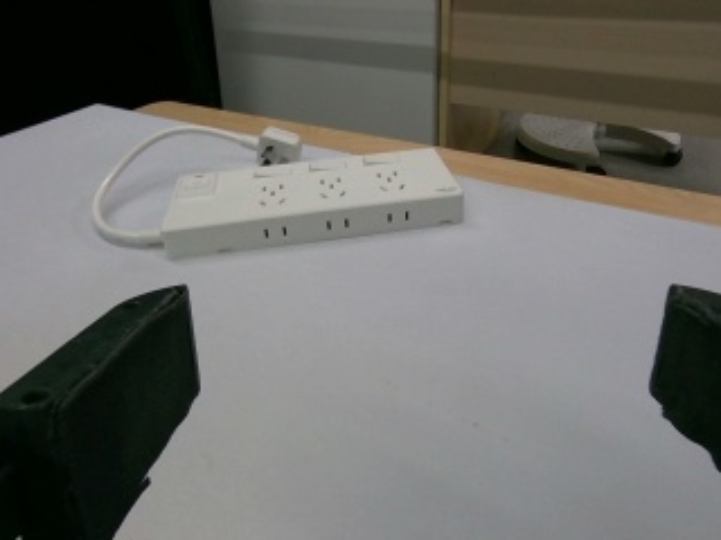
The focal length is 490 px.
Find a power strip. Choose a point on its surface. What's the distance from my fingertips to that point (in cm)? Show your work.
Where the fingertips would meet: at (418, 298), depth ≈ 11.2 cm
Power strip: at (354, 196), depth ≈ 35.4 cm
Ahead = object depth − fingertip depth = 35.4 − 11.2 = 24.2 cm
Right of the fingertips ≈ -2.7 cm
Down from the fingertips ≈ -5.9 cm
Distance = √(ahead² + right² + down²) = √(24.2² + (-2.7)² + (-5.9)²) = 25.1 cm
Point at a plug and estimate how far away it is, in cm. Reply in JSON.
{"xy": [280, 142], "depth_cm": 42.1}
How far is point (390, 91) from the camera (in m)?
1.575
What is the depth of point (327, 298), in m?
0.300
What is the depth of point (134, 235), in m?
0.351
